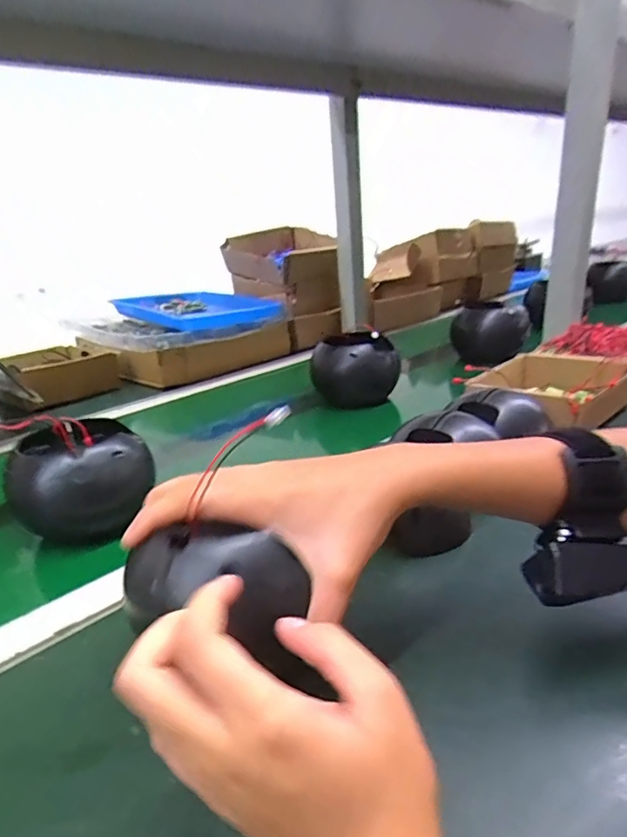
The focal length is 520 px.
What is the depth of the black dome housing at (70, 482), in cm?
50.3
